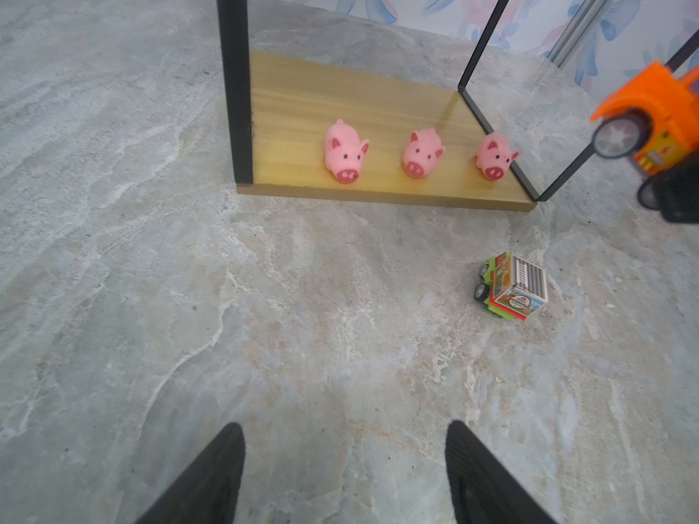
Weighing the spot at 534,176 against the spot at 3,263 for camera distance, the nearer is the spot at 3,263.
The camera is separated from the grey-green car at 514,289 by 19.3 centimeters.
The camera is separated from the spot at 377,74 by 36.8 centimeters.
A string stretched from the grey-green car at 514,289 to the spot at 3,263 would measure 29.6 centimeters.
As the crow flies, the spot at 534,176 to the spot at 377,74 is 22.3 centimeters.
